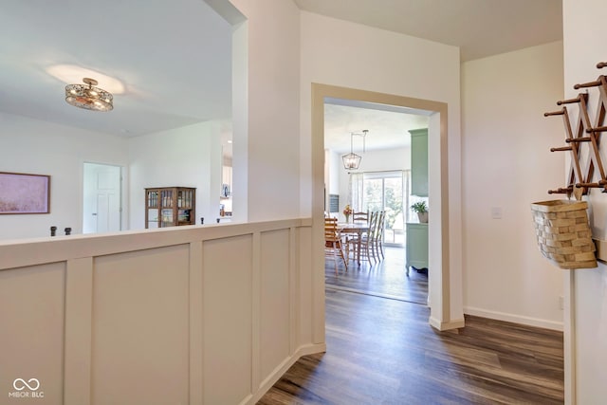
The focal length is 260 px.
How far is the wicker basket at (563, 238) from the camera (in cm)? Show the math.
Edges: (563, 199), (563, 269)
Physical span ≈ 25.9 cm
Span in pixels = 269 − 199 = 70 px
Distance = focal length × physical span ÷ span in pixels = 260 × 25.9 ÷ 70 = 96.2 cm
